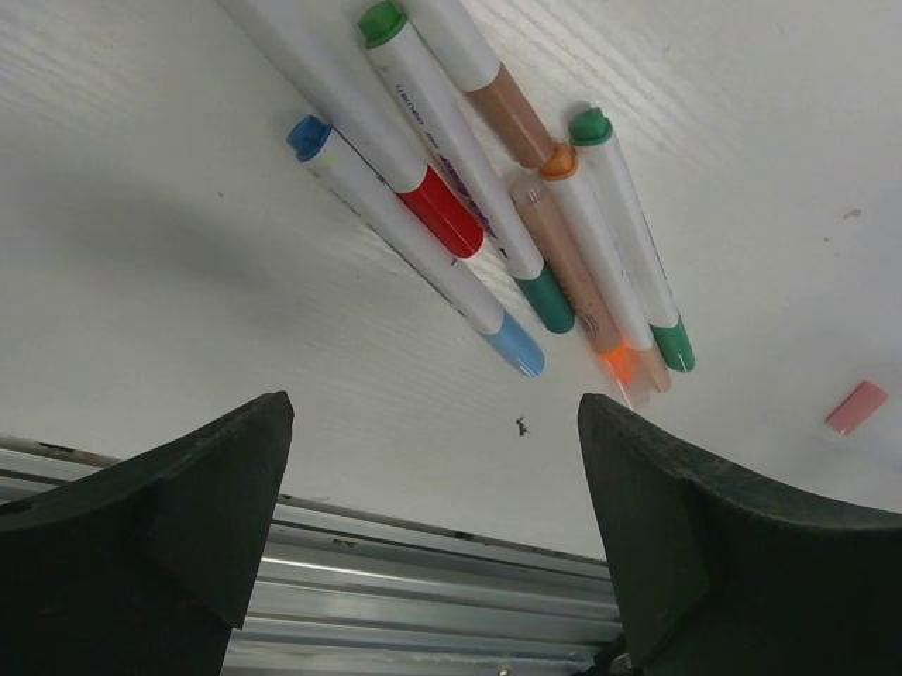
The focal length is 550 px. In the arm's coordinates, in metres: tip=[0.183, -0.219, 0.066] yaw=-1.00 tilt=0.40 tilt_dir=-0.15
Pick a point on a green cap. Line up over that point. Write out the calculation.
Green cap: at (589, 127)
Going straight down, the gripper lands at: (396, 310)
Offset right in the image ≈ 0.061 m
Offset up in the image ≈ 0.060 m
Image right, in the arm's axes = (cos(yaw), sin(yaw)) = (cos(-1.00), sin(-1.00)) = (0.540, -0.841)
Image up, in the arm's axes = (-sin(yaw), cos(yaw)) = (0.841, 0.540)
Move = offset right × image right + offset up × image up = 0.061 × (0.540, -0.841) + 0.060 × (0.841, 0.540) = (0.083, -0.019) m
Target = tip + move = (0.183, -0.219) + (0.083, -0.019) = (0.266, -0.238) m
Length of the move = √(0.083² + (-0.019)²) = 0.085 m
Already lined up (within 0.02 m)? 0.085 ≥ 0.02, so no
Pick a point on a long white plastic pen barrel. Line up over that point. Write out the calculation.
Long white plastic pen barrel: at (320, 147)
Going straight down, the gripper lands at: (396, 310)
Offset right in the image ≈ -0.018 m
Offset up in the image ≈ 0.059 m
Image right, in the arm's axes = (cos(yaw), sin(yaw)) = (cos(-1.00), sin(-1.00)) = (0.540, -0.841)
Image up, in the arm's axes = (-sin(yaw), cos(yaw)) = (0.841, 0.540)
Move = offset right × image right + offset up × image up = -0.018 × (0.540, -0.841) + 0.059 × (0.841, 0.540) = (0.040, 0.047) m
Target = tip + move = (0.183, -0.219) + (0.040, 0.047) = (0.223, -0.172) m
Length of the move = √(0.040² + 0.047²) = 0.062 m
Already lined up (within 0.02 m)? 0.062 ≥ 0.02, so no
